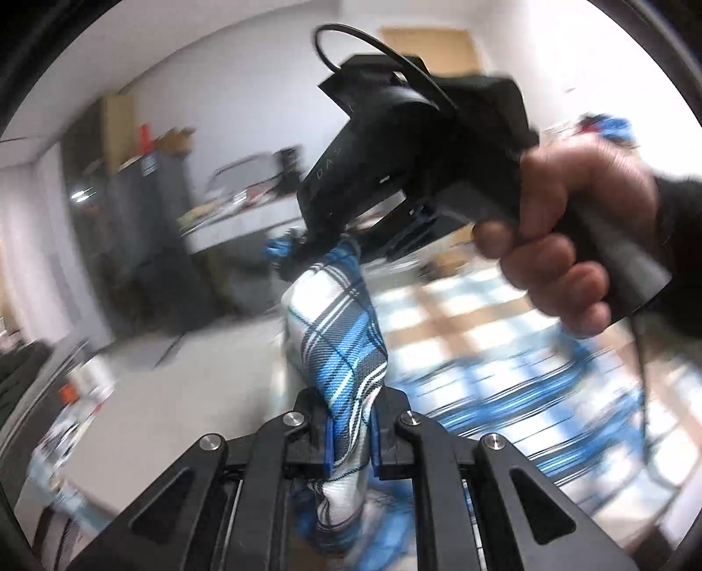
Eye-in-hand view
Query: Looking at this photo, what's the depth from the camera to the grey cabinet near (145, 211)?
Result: approx. 1.45 m
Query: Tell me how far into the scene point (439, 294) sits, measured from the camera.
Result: approx. 0.66 m
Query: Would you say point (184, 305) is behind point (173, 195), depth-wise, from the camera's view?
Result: yes
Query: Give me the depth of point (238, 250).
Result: approx. 1.81 m
